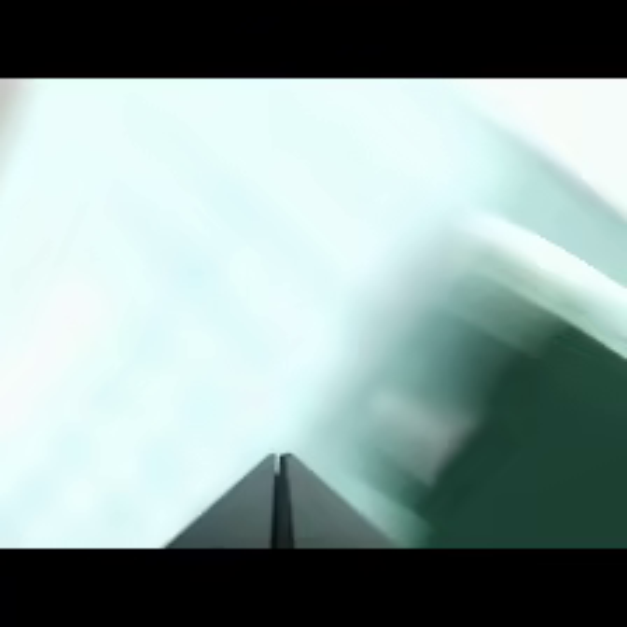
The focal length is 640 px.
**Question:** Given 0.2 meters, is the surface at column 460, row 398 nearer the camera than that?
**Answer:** Nope

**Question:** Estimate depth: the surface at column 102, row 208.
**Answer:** The surface at column 102, row 208 sits about 0.578 meters away.

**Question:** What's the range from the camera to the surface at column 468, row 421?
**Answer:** It's about 0.442 meters away.

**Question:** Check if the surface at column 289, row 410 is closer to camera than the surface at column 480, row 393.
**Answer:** Nope

